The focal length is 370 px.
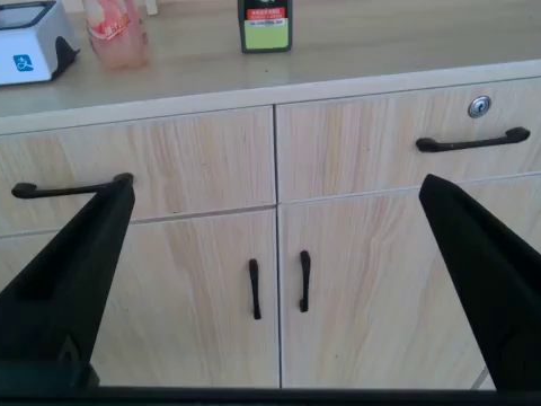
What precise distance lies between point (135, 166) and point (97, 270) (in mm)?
332

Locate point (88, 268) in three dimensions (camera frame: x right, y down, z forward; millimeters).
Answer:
(-43, 16, 85)

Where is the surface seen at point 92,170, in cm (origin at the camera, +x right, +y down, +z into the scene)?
(-19.6, -3.5, 39.5)

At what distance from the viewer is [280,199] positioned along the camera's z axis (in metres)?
0.470

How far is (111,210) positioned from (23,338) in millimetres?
45

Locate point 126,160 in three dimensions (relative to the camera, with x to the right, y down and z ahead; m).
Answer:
(-0.158, -0.046, 0.394)

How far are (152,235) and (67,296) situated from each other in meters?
0.420

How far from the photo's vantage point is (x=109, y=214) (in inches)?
3.95

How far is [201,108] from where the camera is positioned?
369 millimetres

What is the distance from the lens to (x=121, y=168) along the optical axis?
39.9 cm

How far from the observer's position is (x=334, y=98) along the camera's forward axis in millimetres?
391

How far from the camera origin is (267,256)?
0.544 m

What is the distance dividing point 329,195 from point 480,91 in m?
0.204

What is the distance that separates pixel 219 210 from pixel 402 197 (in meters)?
0.249

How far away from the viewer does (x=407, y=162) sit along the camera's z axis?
18.32 inches

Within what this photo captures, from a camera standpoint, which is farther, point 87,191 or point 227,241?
point 227,241

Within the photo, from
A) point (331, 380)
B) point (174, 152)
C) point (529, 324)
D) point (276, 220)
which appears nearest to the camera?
point (529, 324)

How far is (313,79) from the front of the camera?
38.1 centimetres

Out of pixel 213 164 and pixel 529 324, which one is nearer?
pixel 529 324

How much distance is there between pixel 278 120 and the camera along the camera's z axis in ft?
1.291

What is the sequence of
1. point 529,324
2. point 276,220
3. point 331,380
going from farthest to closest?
point 331,380
point 276,220
point 529,324

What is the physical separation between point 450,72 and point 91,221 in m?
0.405
